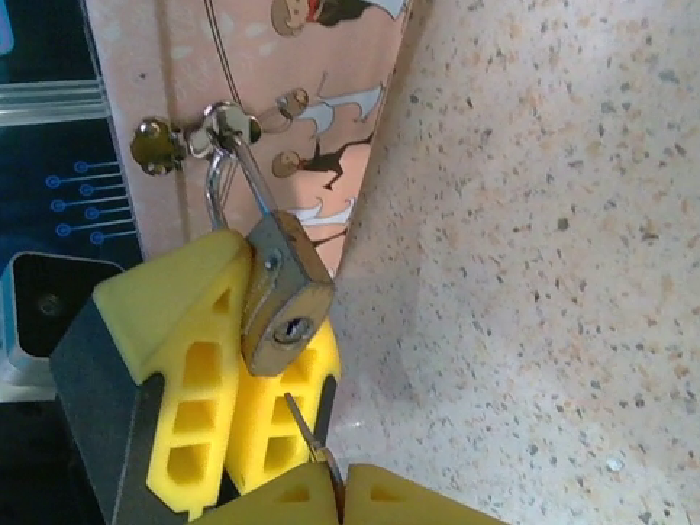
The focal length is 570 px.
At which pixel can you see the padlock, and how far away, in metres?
[286,296], 0.121 metres

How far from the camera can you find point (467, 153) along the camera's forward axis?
176 millimetres

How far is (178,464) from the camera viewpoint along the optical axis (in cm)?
12.7

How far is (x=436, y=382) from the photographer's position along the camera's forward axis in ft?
0.700

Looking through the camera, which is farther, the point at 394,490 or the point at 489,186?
the point at 489,186

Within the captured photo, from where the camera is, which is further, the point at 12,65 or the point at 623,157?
the point at 12,65

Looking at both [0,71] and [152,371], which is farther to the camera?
[0,71]

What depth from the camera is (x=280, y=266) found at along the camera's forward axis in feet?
0.407

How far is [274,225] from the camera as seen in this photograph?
5.07 inches

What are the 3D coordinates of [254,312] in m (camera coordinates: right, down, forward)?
(-0.022, 0.011, 0.127)

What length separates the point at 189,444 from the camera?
0.409 ft

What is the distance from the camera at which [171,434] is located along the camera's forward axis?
12.1cm

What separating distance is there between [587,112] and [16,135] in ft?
2.683

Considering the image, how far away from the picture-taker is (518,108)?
15.4 centimetres

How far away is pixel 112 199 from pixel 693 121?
2.537 feet

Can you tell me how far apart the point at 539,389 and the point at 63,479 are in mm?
134

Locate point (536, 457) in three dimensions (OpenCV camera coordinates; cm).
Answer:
(5.6, 5.9, 16.9)

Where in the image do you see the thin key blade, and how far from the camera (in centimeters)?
(305, 434), 14.5 centimeters

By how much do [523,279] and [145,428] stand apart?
0.107 meters
